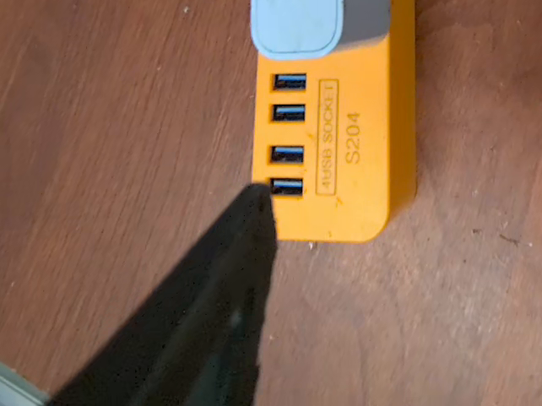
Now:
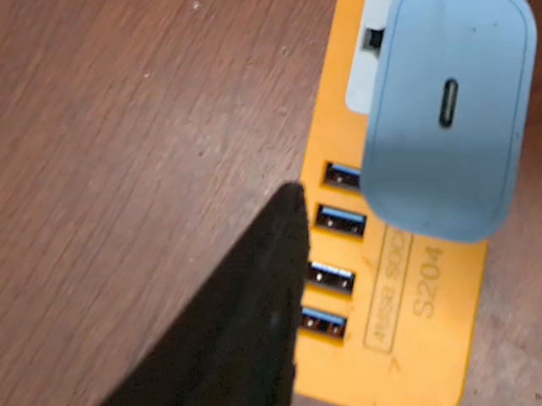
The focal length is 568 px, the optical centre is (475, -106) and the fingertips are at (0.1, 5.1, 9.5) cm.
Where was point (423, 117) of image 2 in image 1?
out of view
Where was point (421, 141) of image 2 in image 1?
[284, 2]
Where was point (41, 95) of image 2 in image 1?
[90, 103]
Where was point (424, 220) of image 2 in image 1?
[293, 49]
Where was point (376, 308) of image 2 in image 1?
[320, 166]
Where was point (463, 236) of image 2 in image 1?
[316, 51]
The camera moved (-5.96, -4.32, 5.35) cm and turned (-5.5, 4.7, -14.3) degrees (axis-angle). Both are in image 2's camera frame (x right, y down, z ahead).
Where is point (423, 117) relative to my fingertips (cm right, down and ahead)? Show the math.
In image 1: out of view, so can't triangulate
Estimated depth ≈ 10.1 cm
Right of the camera ≈ -0.9 cm
Down from the camera ≈ 3.7 cm
Offset = (right, down, depth) - fingertips = (-0.9, 3.7, 10.1) - (0.1, 5.1, 9.5) = (-1.0, -1.4, 0.6) cm
Would the fingertips close on that exact spot? maybe
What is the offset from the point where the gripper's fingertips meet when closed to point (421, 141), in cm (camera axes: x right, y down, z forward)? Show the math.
In image 1: (284, 2)
Lens distortion: small
Corrected for the turn = (284, 2) rotated by (5.5, -4.7, 14.3) degrees = (218, -108)
Parallax in y = -108 - 141 = -249 px
Pixels from centre = -108 - (-106) = -2 px
Depth = (focal length × move down - pixels from centre × move ahead) / parallax = (568 × (-4.32) - (-2) × 5.35) / (-249) = (-2453.76 - (-10.7)) / (-249) = -2443.06 / (-249) = 9.8 cm
Right of the camera ≈ -0.9 cm
Down from the camera ≈ 4.0 cm
Offset = (right, down, depth) - fingertips = (-0.9, 4.0, 9.8) - (0.1, 5.1, 9.5) = (-1.0, -1.1, 0.3) cm
Would the fingertips close on that exact spot? maybe
